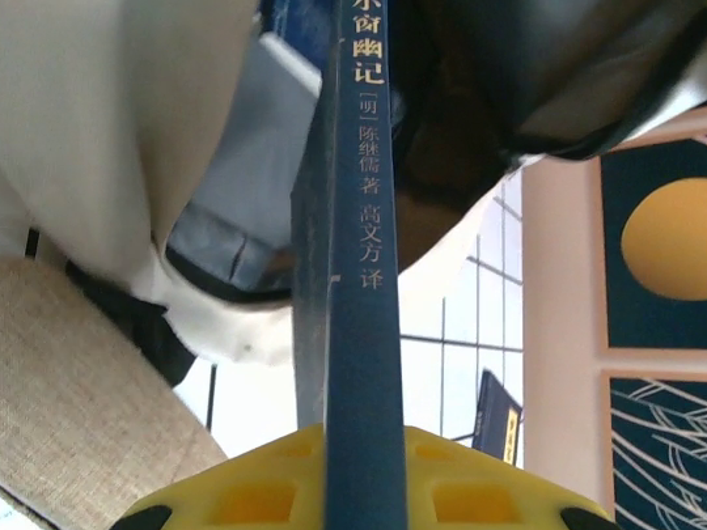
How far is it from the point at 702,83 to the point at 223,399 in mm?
270

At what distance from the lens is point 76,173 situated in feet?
0.60

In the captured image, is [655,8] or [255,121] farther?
[255,121]

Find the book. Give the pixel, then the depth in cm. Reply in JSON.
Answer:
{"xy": [360, 207], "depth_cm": 7.8}

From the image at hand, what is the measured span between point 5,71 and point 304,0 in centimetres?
17.5

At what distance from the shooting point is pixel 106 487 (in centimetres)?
19.2

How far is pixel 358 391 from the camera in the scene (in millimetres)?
65

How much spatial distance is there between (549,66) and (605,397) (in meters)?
0.64

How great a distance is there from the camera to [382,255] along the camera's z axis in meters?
0.07

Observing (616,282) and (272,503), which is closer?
(272,503)

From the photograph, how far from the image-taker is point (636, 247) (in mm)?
760

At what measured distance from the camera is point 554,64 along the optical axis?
24.4 centimetres

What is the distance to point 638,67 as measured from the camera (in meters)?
0.22

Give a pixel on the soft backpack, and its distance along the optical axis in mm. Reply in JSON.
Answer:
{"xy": [98, 115], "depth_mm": 177}

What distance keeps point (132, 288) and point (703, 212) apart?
78.6 centimetres

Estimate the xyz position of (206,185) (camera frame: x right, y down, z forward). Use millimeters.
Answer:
(-74, -40, 259)

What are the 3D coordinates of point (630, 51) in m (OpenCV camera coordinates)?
(0.121, -0.093, 0.223)

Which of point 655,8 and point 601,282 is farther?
point 601,282

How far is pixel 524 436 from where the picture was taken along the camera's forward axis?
784 millimetres
